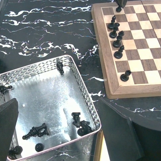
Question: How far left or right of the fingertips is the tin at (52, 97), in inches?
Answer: 0.6 inches to the left

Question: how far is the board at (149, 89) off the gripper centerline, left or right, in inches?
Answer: 7.5 inches to the right

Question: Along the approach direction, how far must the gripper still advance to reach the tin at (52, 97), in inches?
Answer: 4.0 inches

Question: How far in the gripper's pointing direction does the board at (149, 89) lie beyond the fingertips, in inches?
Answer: 3.9 inches

